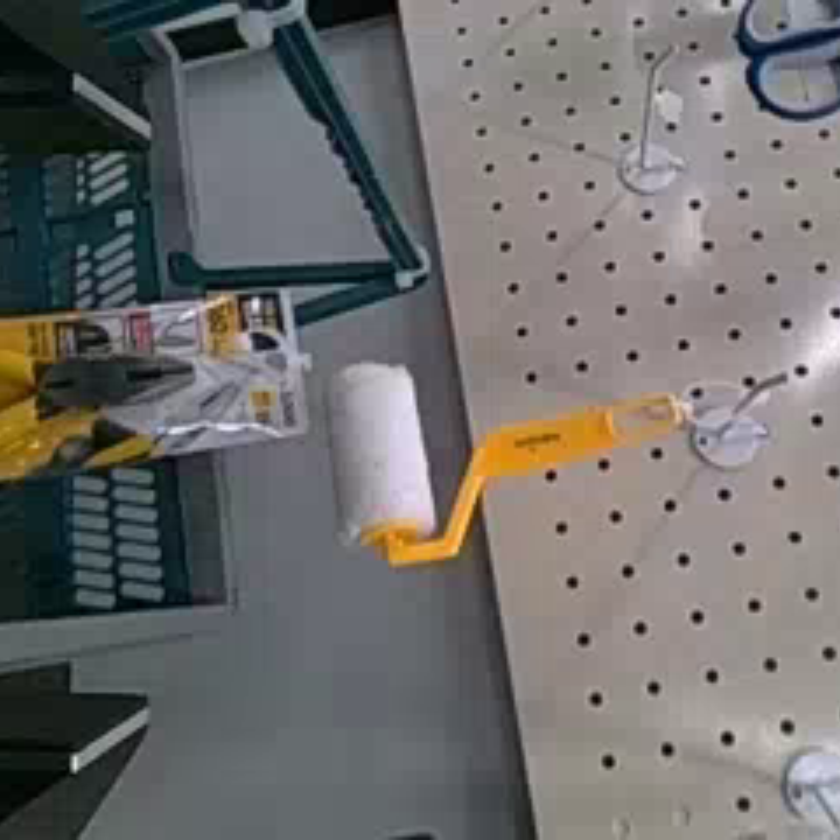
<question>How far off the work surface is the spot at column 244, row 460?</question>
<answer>It's 0 mm up.</answer>
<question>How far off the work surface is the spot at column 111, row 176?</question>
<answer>It's 131 mm up.</answer>
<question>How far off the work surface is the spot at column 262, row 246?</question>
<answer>It's 0 mm up.</answer>
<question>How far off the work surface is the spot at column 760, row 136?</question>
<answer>Its height is 27 mm.</answer>
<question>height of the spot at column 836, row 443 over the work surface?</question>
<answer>It's 26 mm up.</answer>
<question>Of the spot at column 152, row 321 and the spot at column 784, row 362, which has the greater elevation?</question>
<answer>The spot at column 152, row 321 is higher.</answer>
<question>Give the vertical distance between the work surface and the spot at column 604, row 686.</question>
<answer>Its height is 28 mm.</answer>
